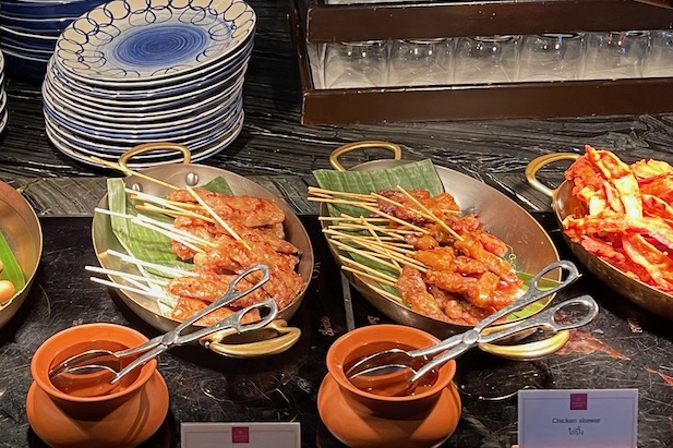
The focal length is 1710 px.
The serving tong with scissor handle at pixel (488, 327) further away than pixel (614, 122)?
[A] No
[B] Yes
A
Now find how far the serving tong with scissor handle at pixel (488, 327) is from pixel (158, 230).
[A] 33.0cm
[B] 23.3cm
A
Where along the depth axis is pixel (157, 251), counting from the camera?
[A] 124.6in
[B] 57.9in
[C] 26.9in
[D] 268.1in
B
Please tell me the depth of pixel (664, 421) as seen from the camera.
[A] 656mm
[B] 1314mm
B
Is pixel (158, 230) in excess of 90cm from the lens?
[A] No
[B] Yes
B
